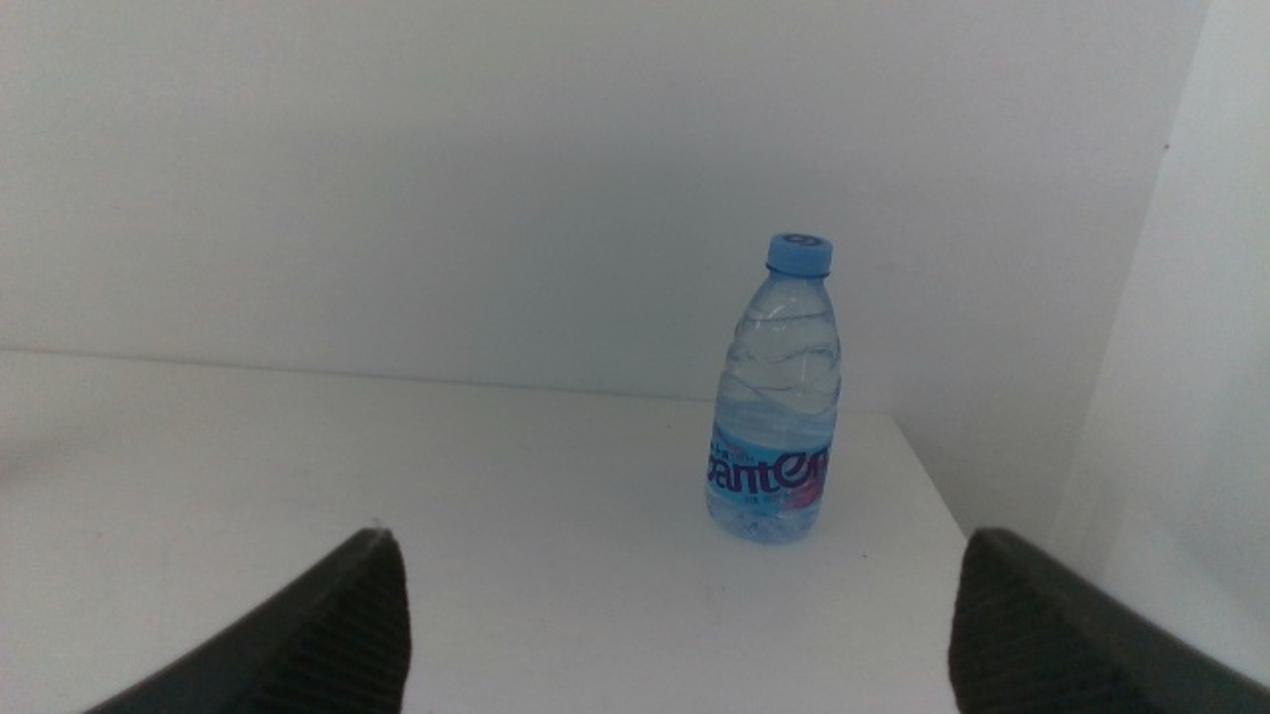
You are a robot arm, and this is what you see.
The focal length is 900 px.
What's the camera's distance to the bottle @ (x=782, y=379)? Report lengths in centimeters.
44.2
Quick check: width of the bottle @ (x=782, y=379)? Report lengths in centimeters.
6.0
